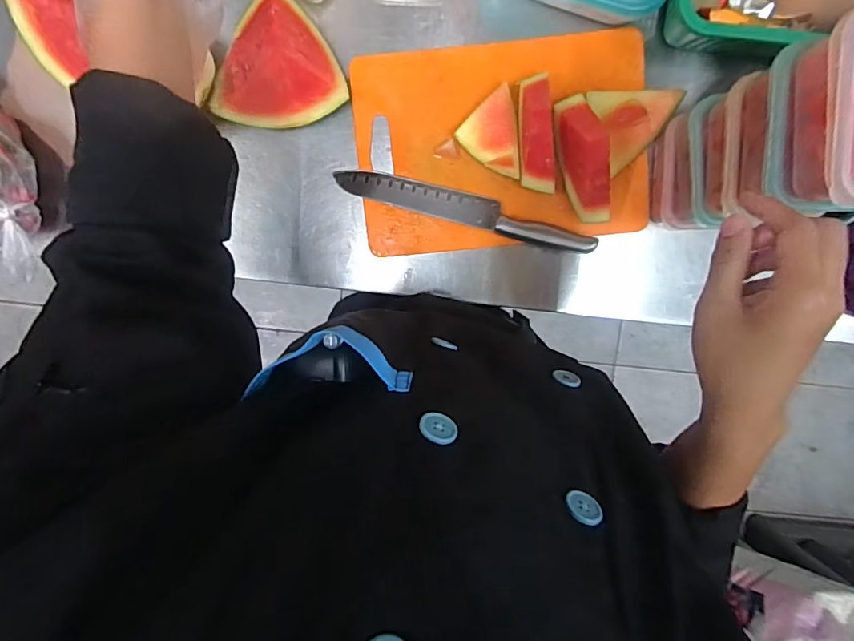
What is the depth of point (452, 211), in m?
0.494
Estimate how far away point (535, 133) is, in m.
0.446
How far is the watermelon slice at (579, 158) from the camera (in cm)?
46.4
